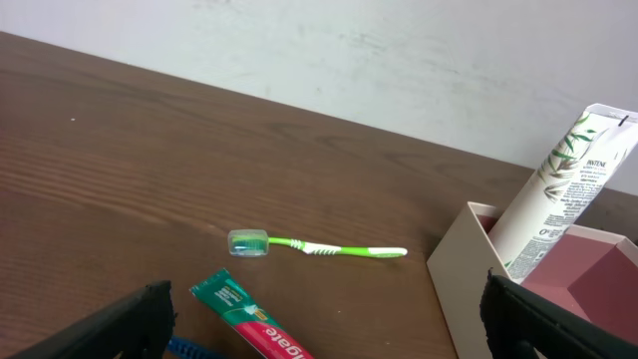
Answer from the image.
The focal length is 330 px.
(1) Could you work out how far sideways the hand has to go to line up with the green toothbrush?
A. 0.07m to the right
B. 0.07m to the left
Solution: B.
(2) State whether the red-green toothpaste tube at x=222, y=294 appears left or right of the gripper.
A. left
B. right
Solution: A.
(3) How much space is there between your fingertips and the box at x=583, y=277?
A. 0.40m
B. 1.75m
C. 0.84m
D. 3.64m
Solution: A.
